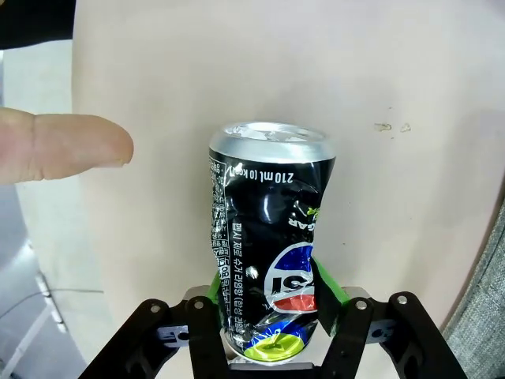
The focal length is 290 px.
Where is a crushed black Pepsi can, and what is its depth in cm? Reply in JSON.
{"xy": [271, 167], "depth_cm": 9.6}
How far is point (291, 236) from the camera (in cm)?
10.4
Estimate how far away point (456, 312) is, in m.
0.183
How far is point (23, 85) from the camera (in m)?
0.846
